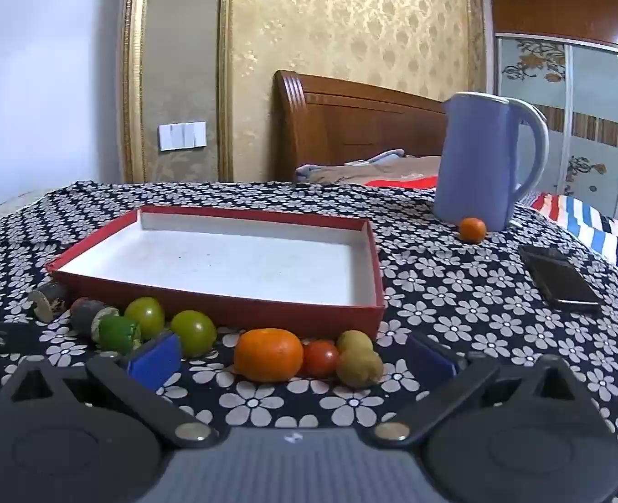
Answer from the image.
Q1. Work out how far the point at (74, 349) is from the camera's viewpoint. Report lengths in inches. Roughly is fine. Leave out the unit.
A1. 8

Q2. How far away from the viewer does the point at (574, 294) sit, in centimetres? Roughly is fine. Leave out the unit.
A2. 31

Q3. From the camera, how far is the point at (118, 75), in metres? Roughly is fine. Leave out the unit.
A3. 0.88

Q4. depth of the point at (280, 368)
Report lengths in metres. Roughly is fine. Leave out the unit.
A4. 0.20

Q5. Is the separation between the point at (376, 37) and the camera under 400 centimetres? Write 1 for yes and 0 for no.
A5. 1

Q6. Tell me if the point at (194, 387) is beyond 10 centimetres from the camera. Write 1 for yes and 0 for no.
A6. 1

